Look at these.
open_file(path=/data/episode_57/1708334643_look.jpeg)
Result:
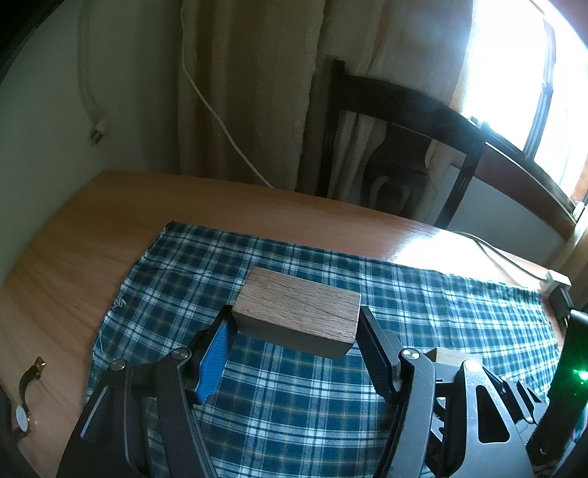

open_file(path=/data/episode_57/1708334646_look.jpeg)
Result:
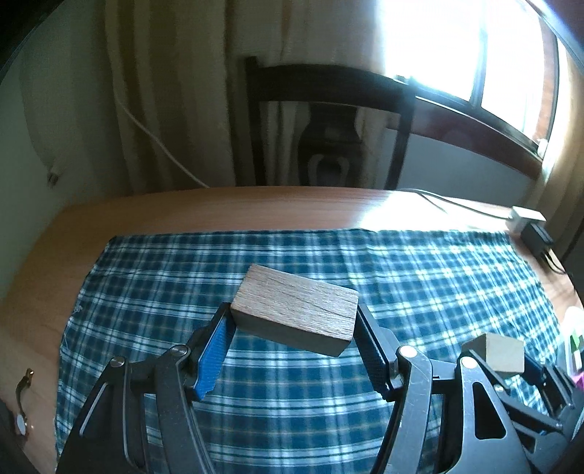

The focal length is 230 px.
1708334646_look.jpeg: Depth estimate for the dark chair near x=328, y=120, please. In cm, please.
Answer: Roughly 46.0cm
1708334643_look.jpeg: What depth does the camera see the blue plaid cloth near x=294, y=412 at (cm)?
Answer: Roughly 12.7cm
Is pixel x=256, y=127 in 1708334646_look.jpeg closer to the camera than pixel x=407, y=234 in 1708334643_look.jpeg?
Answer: No
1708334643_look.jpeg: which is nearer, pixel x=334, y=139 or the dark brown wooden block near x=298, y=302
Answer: The dark brown wooden block near x=298, y=302
